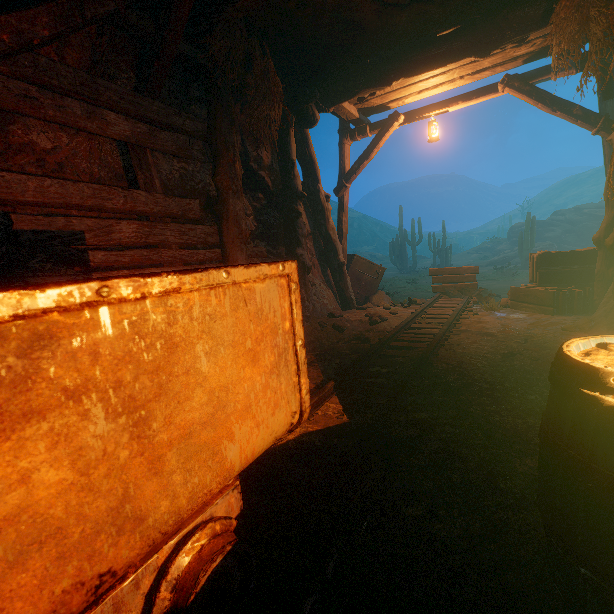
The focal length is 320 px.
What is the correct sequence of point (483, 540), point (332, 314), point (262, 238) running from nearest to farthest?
point (483, 540) → point (262, 238) → point (332, 314)

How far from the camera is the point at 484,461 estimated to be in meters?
2.02

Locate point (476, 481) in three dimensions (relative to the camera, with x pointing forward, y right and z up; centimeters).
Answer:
(189, 100, -103)

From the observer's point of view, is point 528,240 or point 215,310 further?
point 528,240

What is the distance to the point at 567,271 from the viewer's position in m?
5.71

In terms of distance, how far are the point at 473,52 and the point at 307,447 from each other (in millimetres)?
5341

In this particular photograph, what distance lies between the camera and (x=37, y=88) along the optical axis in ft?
8.47

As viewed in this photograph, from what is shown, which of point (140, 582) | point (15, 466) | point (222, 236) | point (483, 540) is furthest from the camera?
point (222, 236)

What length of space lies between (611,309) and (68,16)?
6665 mm

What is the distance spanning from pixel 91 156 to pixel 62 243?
1.08 metres

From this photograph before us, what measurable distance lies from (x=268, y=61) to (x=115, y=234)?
2.60 meters

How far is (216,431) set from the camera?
3.21 ft

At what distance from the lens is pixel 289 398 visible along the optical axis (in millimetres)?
1304

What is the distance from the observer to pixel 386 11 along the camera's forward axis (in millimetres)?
3810

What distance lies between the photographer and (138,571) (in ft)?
3.40

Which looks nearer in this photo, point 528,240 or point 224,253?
point 224,253

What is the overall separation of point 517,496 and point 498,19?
205 inches

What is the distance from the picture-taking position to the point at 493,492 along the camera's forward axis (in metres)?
1.79

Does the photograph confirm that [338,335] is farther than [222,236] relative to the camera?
Yes

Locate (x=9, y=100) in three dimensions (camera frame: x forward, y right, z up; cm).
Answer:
(244, -227, 158)

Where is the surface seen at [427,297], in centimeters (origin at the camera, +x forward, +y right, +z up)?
(1209, 456, 36)

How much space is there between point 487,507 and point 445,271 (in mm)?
7392

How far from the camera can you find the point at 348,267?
8739 mm
